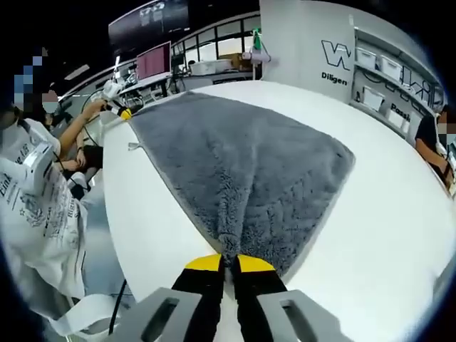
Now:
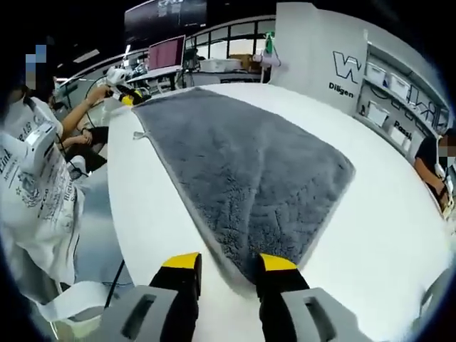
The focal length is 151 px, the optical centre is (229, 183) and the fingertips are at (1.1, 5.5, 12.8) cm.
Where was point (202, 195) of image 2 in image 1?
[199, 199]
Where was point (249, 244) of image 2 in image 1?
[242, 249]
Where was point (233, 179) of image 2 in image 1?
[227, 175]
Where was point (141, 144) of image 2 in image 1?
[136, 155]
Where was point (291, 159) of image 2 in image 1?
[285, 153]
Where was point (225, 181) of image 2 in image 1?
[219, 179]
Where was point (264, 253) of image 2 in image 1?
[246, 255]
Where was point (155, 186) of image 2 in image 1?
[150, 195]
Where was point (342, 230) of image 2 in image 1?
[343, 223]
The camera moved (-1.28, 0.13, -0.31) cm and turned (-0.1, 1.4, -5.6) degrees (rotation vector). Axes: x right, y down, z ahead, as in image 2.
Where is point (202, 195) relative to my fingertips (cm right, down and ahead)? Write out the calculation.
In image 1: (199, 199)
Lens distortion: small
With the camera's turn undone = (199, 199) rotated by (0.1, -1.4, 5.6) degrees = (194, 196)
Parallax in x = 194 − 202 = -8 px, too small to triangulate
Estimated depth ≈ 17.3 cm
Right of the camera = (x − centre x) × depth ÷ focal length = (202 − 229) × 17.3 ÷ 151 = -3.1 cm
Down from the camera = (y − centre y) × depth ÷ focal length = (195 − 183) × 17.3 ÷ 151 = 1.4 cm
Offset = (right, down, depth) − fingertips = (-3.1, 1.4, 17.3) − (1.1, 5.5, 12.8) = (-4.2, -4.1, 4.5) cm
Is that point where the fingertips would close? no
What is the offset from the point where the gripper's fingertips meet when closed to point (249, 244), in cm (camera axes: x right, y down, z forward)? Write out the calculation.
In image 1: (242, 249)
Lens distortion: too large to triangulate
Estimated depth ≈ 13.3 cm
Right of the camera ≈ 1.9 cm
Down from the camera ≈ 5.8 cm
Offset = (right, down, depth) − fingertips = (1.9, 5.8, 13.3) − (1.1, 5.5, 12.8) = (0.8, 0.3, 0.5) cm
Is that point where the fingertips would close? maybe
